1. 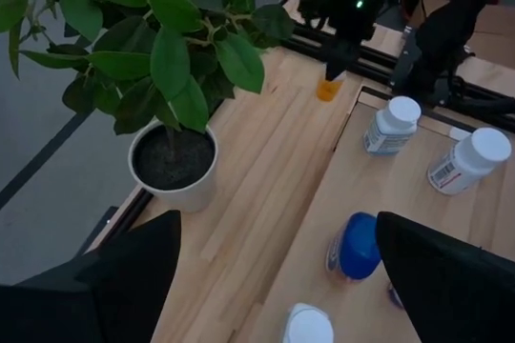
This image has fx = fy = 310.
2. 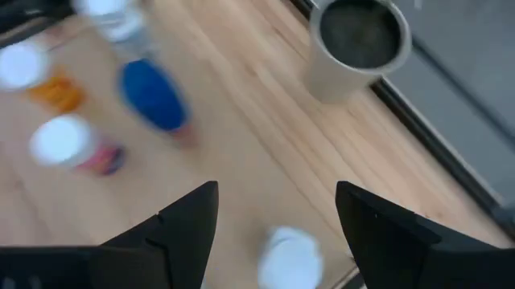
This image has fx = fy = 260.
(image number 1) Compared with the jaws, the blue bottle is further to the right in the image.
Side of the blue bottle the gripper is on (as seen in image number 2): right
